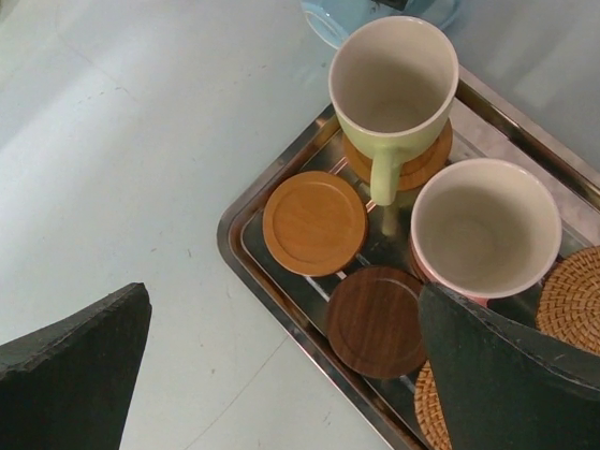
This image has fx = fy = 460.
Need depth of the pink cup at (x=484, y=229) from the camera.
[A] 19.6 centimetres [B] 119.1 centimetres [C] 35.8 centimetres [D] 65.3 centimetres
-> [C]
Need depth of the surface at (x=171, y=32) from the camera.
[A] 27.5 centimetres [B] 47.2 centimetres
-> [B]
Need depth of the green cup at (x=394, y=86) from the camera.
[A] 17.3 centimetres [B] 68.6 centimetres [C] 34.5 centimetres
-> [C]
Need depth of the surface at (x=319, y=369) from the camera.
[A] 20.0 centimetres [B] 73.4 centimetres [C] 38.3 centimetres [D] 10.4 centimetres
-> [C]
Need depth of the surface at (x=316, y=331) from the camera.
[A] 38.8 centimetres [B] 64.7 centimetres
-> [A]
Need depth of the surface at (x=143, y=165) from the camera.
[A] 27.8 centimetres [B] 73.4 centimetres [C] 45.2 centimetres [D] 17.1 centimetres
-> [C]
